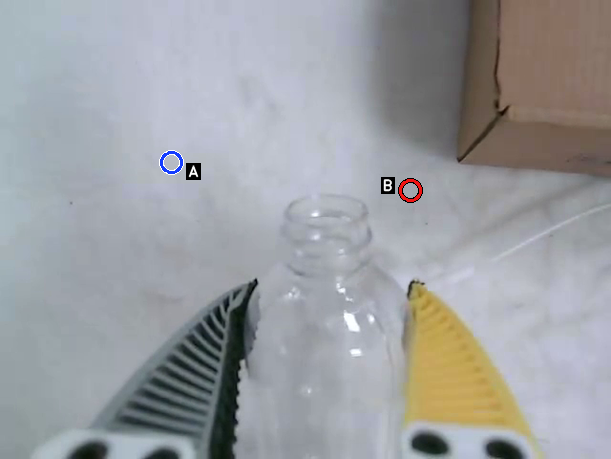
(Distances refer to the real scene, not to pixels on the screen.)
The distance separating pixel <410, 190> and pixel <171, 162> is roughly 10.1 centimetres.
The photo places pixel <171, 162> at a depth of 18.5 centimetres.
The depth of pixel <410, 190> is 16.9 centimetres.
